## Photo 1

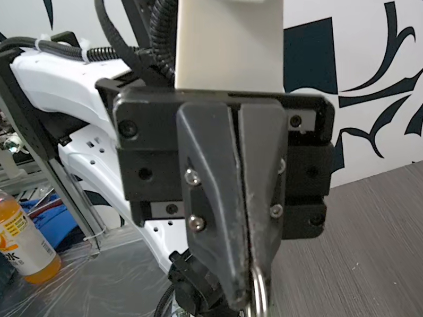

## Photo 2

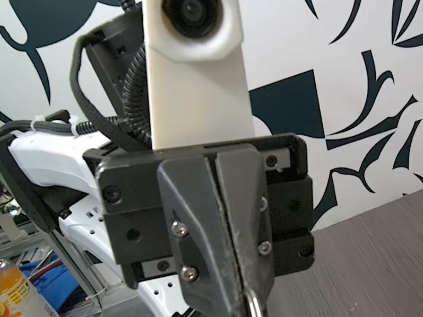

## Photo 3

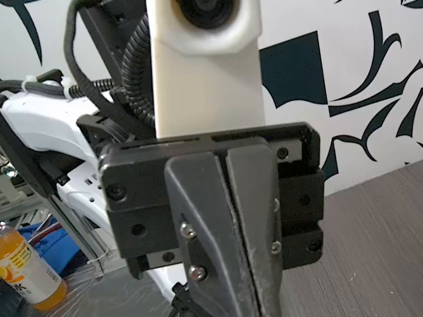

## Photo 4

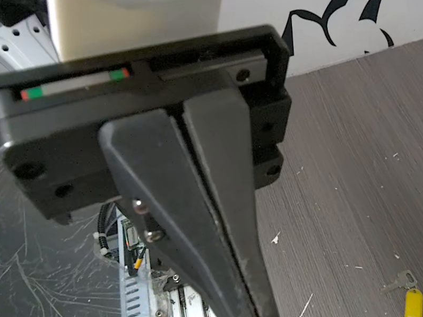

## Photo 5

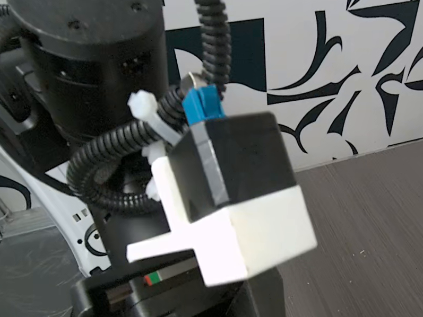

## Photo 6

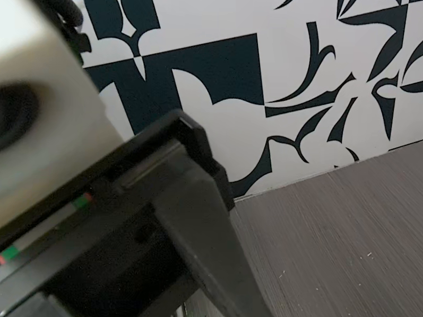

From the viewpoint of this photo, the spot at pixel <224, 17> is 681 mm away.
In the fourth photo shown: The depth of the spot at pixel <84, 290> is 546 mm.
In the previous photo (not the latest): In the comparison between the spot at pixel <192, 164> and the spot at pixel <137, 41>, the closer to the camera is the spot at pixel <192, 164>.
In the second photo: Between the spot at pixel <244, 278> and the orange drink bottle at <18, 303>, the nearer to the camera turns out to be the spot at pixel <244, 278>.
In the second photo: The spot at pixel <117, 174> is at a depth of 164 mm.
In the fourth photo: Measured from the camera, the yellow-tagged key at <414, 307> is 396 mm away.
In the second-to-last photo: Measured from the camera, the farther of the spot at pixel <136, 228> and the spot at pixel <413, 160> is the spot at pixel <413, 160>.
